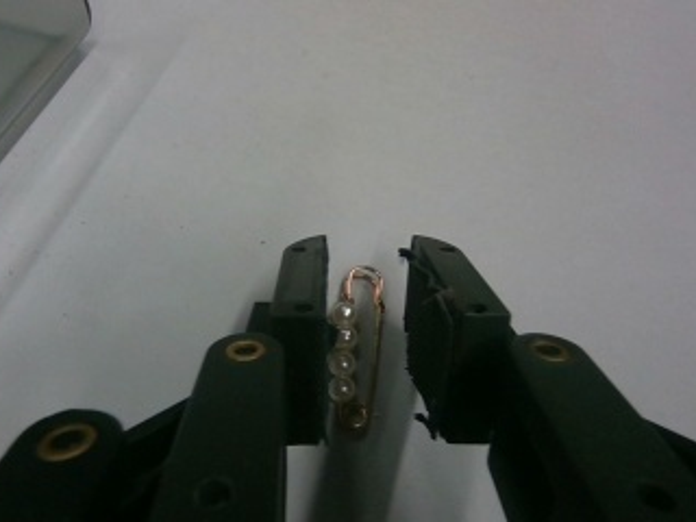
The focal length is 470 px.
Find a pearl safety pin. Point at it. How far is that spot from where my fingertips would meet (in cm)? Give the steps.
Where the fingertips would meet: pixel (364, 292), depth ≈ 11.4 cm
Pearl safety pin: pixel (353, 409), depth ≈ 10.2 cm
Forward = object depth − fingertip depth = 10.2 − 11.4 = -1.2 cm
Right of the fingertips ≈ -0.3 cm
Down from the fingertips ≈ 2.5 cm
Total distance = √(forward² + right² + down²) = √((-1.2)² + (-0.3)² + 2.5²) = 2.8 cm
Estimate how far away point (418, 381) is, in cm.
8.4
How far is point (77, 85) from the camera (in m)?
0.139
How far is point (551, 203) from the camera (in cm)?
13.6
